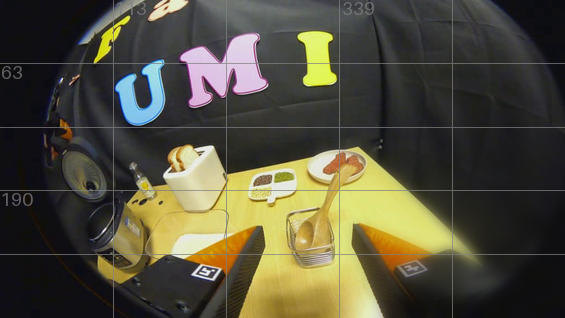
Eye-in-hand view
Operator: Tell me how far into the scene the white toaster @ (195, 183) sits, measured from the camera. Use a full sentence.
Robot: The estimated depth of the white toaster @ (195, 183) from the camera is 18.8 inches.
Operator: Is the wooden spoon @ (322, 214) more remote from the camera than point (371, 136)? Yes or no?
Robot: No
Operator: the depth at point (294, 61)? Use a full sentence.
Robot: By my estimate, point (294, 61) is 25.9 inches from the camera.
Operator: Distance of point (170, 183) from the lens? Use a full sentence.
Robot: Relative to the camera, point (170, 183) sits at a depth of 18.1 inches.
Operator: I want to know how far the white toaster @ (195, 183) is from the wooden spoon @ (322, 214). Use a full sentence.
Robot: In the real scene, the white toaster @ (195, 183) and the wooden spoon @ (322, 214) are separated by 15.1 inches, point to point.
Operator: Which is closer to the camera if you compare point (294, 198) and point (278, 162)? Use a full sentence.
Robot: In this photo, of point (294, 198) and point (278, 162), the one closer to the camera is point (294, 198).
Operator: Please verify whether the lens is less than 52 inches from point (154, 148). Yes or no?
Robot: Yes
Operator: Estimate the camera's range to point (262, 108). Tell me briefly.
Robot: The distance between the lens and point (262, 108) is 28.4 inches.
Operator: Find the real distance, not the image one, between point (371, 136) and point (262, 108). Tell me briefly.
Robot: The Euclidean distance from point (371, 136) to point (262, 108) measures 23.4 inches.
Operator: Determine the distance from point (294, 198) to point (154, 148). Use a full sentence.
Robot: The vector from point (294, 198) to point (154, 148) has a length of 28.8 inches.
